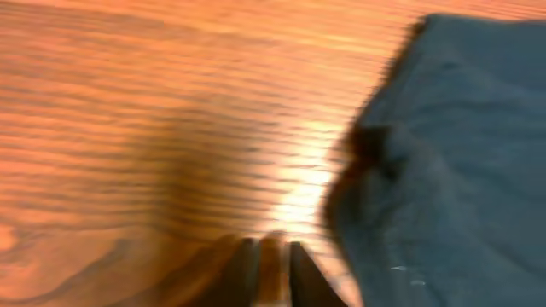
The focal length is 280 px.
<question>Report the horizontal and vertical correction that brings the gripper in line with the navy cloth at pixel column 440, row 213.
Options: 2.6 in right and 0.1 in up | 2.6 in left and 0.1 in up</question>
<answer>2.6 in right and 0.1 in up</answer>
